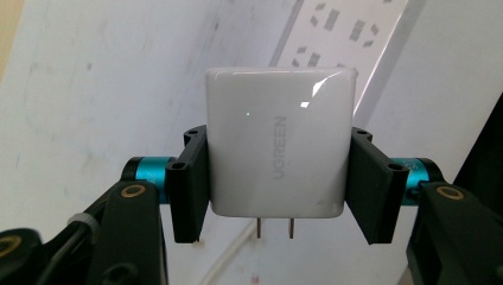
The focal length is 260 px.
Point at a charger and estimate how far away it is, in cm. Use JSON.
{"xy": [279, 143], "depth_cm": 9.0}
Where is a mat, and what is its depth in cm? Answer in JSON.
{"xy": [89, 89], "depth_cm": 28.8}
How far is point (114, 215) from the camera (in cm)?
6.2
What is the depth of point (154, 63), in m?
0.280
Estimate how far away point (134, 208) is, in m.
0.065
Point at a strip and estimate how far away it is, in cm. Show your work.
Position in the image: (346, 36)
Edges: (295, 15), (381, 55)
Apparent size = √((381 - 295)² + (55 - 15)²) = 95 px
True size ≈ 8.7 cm
Distance = focal length · true size / apparent size = 260 · 8.7 / 95 = 23.8 cm
